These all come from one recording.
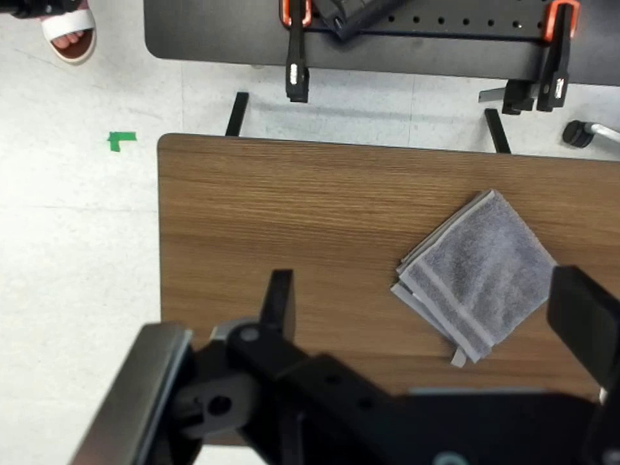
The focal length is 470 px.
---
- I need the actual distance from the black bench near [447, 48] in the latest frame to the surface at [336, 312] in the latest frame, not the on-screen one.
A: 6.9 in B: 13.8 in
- B
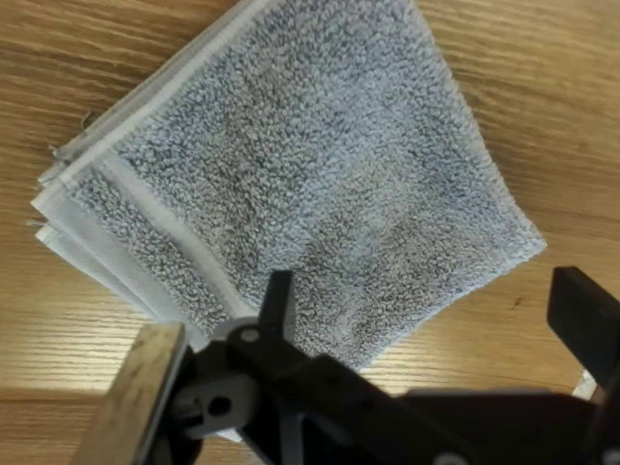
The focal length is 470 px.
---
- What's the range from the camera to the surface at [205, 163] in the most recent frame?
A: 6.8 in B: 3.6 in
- A
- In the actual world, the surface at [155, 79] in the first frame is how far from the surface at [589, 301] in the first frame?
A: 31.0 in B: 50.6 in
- B
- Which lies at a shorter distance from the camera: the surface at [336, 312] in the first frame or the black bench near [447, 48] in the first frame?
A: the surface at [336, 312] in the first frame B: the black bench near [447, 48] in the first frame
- B
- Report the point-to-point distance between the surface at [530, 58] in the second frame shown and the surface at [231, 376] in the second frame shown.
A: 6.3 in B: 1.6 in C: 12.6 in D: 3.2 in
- A
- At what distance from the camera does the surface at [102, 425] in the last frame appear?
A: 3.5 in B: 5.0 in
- A
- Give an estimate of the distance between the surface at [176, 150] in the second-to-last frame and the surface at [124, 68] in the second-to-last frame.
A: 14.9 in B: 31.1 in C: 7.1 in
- B
